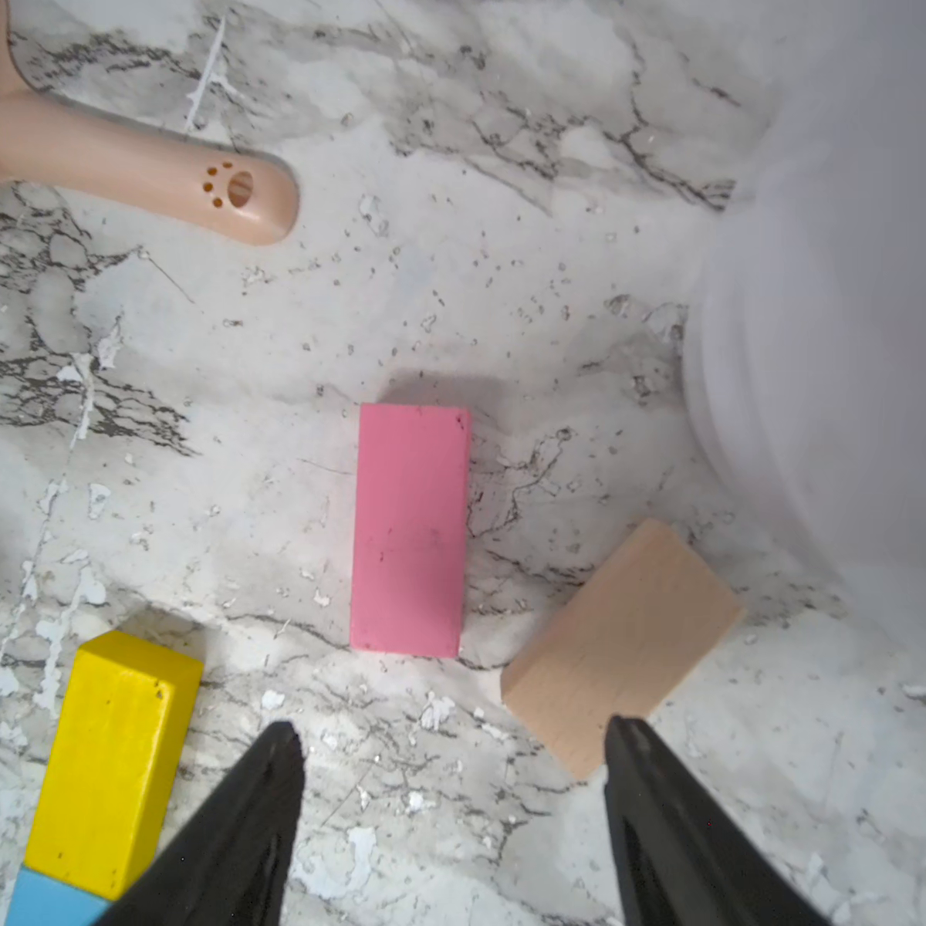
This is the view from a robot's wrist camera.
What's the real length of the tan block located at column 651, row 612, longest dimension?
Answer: 59 mm
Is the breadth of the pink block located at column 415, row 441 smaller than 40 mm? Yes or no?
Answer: yes
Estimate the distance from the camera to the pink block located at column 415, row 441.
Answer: 133 mm
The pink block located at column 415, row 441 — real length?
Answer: 59 mm
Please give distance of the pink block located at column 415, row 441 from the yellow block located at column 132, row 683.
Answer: 98 mm
